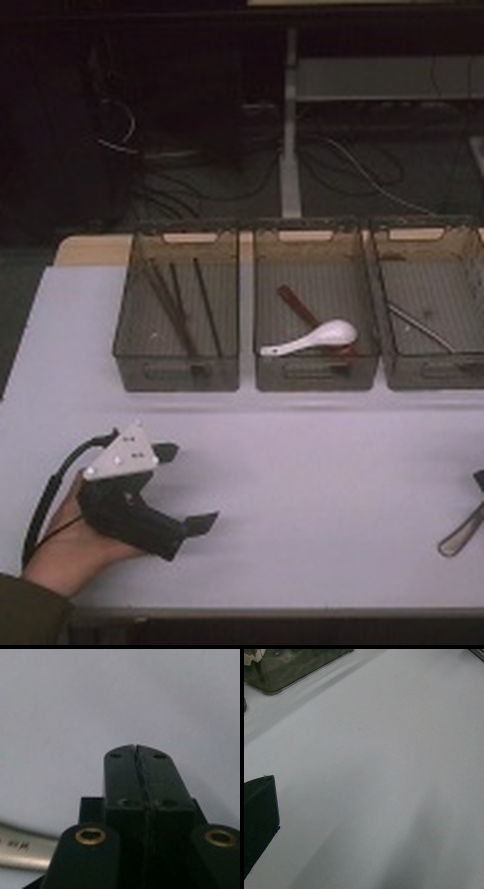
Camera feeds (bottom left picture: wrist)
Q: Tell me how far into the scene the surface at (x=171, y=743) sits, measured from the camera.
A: The surface at (x=171, y=743) sits about 14.9 cm away.
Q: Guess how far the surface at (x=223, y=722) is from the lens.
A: It's about 15.0 cm away.
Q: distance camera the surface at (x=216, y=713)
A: 15.2 cm.
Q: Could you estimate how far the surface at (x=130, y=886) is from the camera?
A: It's roughly 7.4 cm from the lens.
